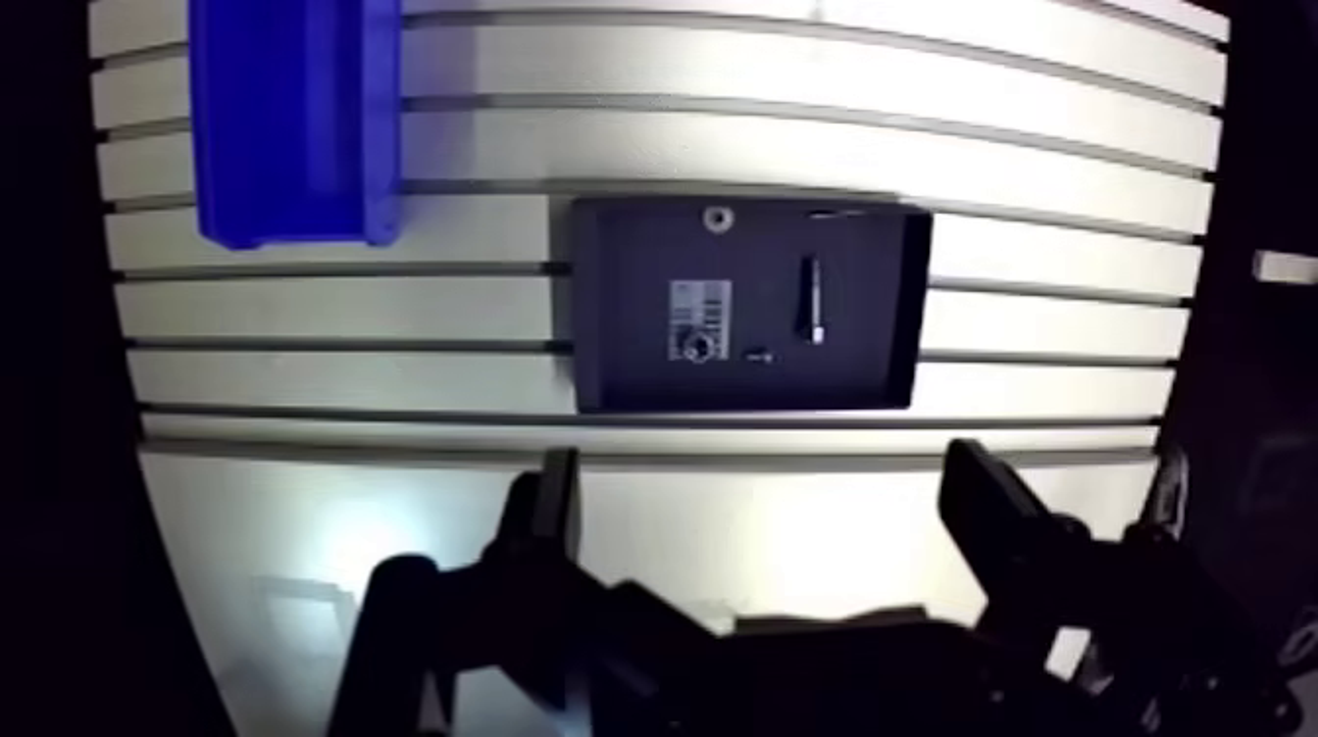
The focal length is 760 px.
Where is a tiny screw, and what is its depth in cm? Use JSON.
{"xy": [761, 353], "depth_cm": 45.8}
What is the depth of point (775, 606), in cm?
53.7
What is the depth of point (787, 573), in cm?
52.4
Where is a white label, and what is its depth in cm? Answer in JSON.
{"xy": [701, 306], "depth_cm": 44.9}
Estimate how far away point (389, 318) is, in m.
0.454
